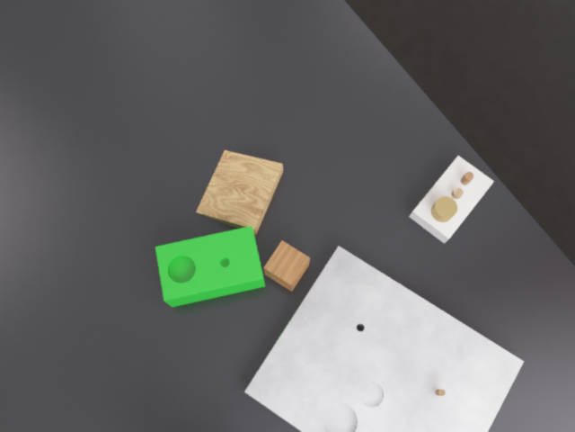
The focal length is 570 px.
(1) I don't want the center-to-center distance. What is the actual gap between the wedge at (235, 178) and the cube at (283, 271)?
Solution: 3cm
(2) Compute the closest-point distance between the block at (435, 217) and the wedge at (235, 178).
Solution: 15cm
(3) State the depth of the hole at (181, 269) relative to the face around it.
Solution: 1cm
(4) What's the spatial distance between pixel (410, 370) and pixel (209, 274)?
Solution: 22cm
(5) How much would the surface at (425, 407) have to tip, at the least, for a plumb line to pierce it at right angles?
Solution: 0°
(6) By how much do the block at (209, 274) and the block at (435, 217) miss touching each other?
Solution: 17cm
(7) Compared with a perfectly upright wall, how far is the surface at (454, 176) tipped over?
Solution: 90°
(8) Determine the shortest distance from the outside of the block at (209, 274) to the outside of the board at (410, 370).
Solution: 4cm
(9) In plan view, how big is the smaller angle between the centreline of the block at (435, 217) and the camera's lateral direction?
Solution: 50°
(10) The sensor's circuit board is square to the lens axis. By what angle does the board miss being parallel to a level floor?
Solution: 17°
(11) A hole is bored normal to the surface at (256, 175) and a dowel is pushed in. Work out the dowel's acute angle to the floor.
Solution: 72°
